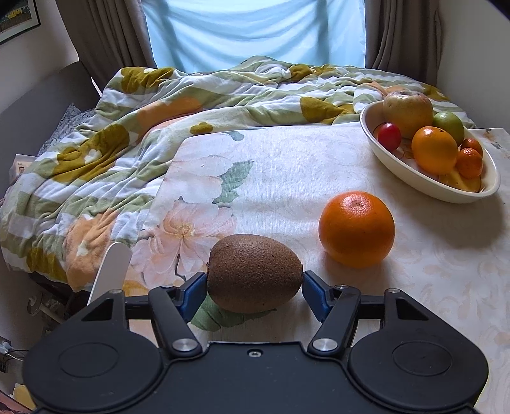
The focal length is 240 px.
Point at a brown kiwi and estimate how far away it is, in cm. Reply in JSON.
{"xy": [254, 274], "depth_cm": 12.8}
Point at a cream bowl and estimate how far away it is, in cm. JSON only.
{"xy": [414, 181], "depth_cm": 18.3}
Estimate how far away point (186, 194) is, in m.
0.24
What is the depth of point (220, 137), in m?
0.30
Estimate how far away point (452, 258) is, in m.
0.15
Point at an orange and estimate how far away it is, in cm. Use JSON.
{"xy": [356, 228], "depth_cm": 14.2}
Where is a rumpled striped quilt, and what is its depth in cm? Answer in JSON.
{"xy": [159, 127], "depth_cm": 66.3}
